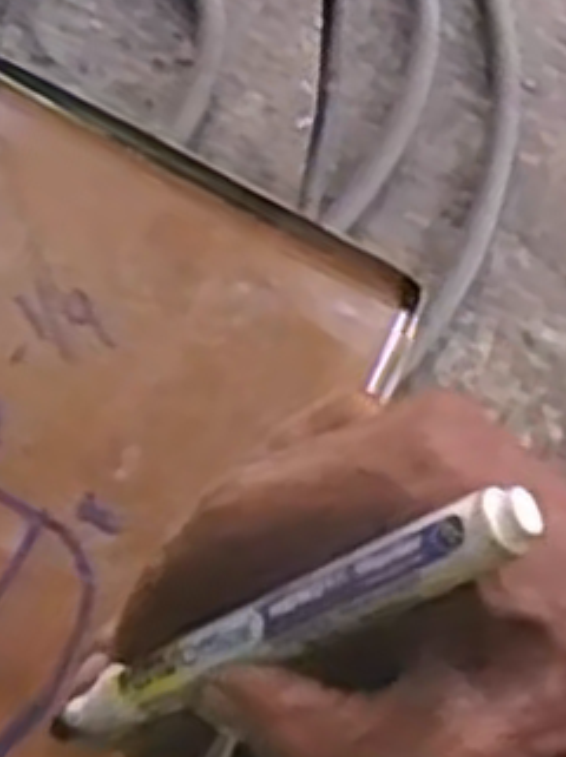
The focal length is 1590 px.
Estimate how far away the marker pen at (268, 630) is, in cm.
34.4
